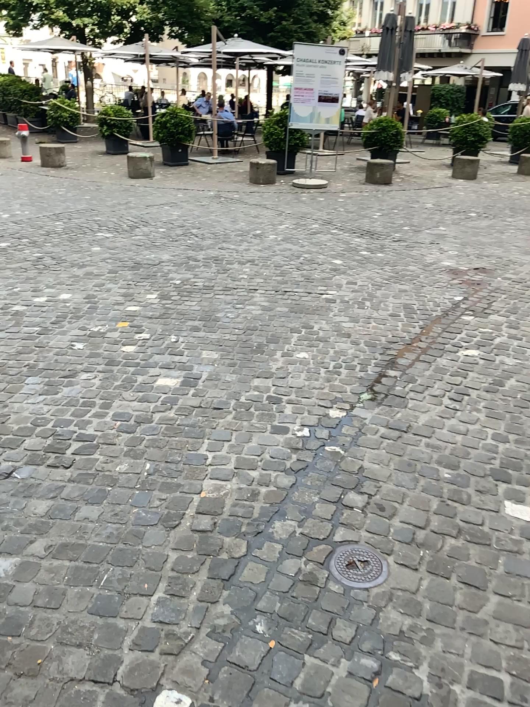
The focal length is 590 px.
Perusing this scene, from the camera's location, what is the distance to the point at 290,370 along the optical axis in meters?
3.52

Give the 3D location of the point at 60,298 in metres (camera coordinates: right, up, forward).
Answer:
(-1.62, 0.38, 4.68)

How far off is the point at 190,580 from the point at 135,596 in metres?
0.18

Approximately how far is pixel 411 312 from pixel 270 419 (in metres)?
1.98

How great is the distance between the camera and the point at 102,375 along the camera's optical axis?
340 cm

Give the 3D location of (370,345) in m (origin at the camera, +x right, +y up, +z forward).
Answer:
(0.71, 0.00, 3.92)

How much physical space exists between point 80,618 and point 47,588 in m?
0.18

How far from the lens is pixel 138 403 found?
309 centimetres

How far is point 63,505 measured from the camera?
2291 millimetres

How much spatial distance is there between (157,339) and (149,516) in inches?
72.3

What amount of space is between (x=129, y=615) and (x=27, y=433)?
4.29 feet

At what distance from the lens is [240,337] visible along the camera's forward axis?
3.99 metres

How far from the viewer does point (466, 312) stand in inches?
176

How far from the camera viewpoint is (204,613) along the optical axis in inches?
71.7

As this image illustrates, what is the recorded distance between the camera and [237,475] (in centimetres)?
252

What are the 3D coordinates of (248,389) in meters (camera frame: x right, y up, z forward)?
(-0.09, -0.24, 3.27)

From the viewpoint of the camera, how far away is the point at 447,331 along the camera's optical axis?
13.6ft
